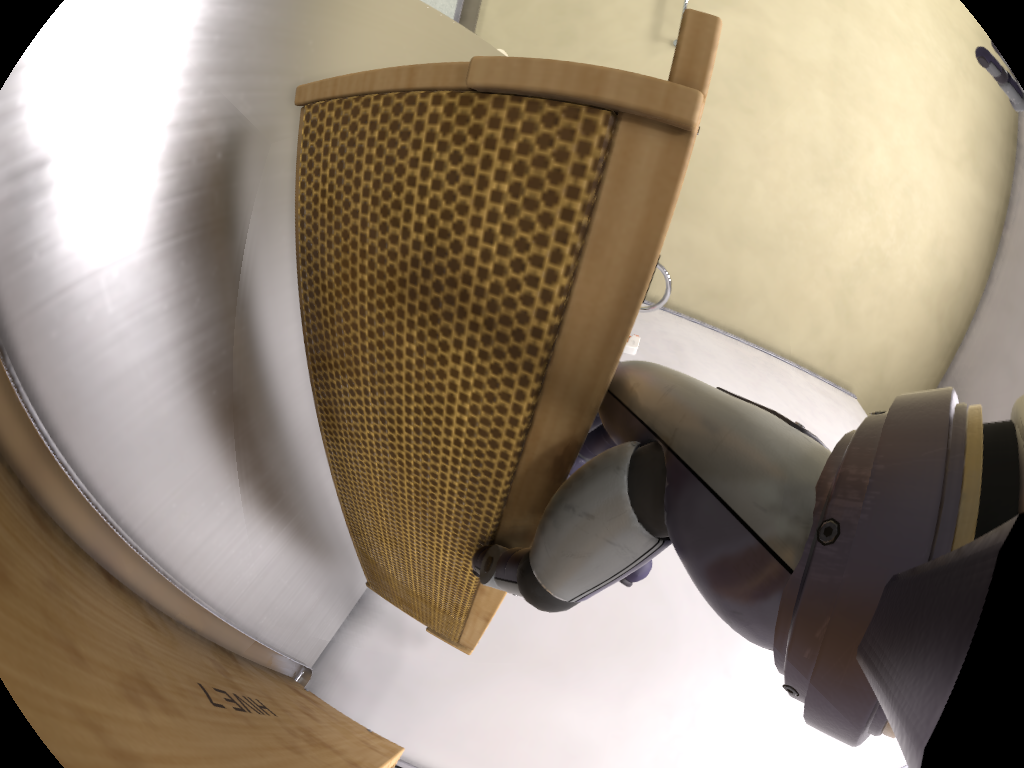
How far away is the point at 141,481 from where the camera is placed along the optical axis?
101mm

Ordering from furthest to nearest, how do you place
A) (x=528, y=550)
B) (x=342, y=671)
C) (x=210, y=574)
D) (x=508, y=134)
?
(x=342, y=671), (x=210, y=574), (x=528, y=550), (x=508, y=134)

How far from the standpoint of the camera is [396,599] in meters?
0.299

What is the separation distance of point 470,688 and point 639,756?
0.256 meters

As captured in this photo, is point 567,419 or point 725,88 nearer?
point 567,419

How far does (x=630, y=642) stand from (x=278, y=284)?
0.590 metres

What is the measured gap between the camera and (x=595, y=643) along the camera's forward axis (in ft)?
1.341

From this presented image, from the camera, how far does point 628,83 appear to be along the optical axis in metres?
0.051

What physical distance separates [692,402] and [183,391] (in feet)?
0.688

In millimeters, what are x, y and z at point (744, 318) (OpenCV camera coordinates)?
(1144, -322, 1473)

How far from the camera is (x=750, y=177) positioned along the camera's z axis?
1.135 meters

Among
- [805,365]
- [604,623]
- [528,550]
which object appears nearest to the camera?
[528,550]

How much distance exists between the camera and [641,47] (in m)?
0.987

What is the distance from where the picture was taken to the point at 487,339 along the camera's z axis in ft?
0.335

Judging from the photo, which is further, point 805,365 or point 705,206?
point 805,365

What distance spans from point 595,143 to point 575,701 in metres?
0.550

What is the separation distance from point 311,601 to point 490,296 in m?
0.373

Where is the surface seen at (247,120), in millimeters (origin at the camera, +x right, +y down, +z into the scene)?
(-121, -121, 98)

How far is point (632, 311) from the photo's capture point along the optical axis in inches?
3.20

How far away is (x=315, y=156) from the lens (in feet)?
0.314

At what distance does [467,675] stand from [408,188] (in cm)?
50.9

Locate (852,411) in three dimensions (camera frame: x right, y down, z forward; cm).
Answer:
(166.4, 13.4, 116.8)

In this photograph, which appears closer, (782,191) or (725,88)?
(725,88)
